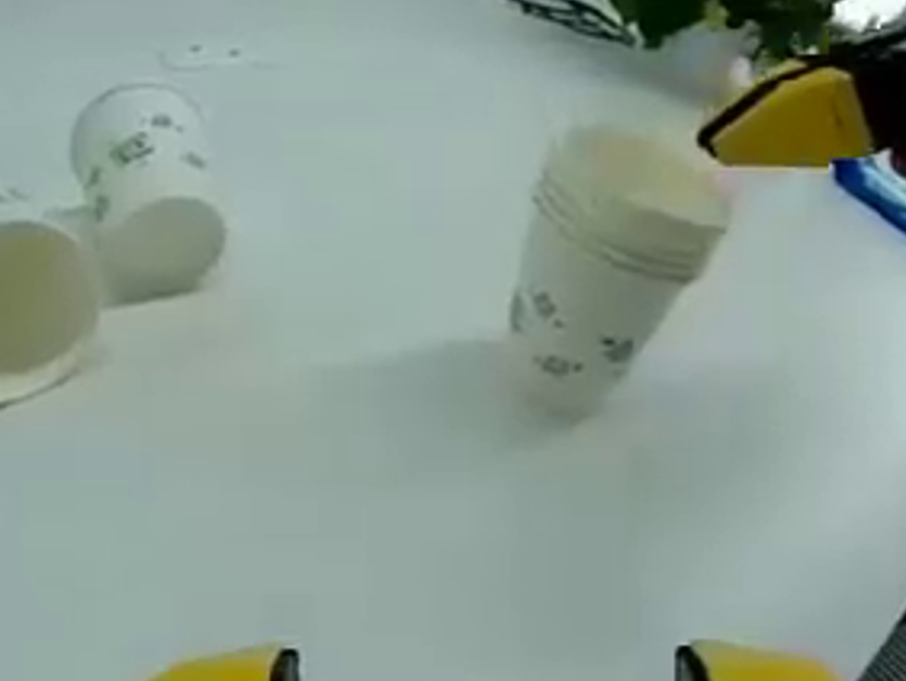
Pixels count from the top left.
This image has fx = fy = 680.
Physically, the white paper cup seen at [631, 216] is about 119 millimetres in length.
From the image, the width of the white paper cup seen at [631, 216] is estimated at 58 millimetres.
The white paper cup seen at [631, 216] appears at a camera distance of 224 millimetres.
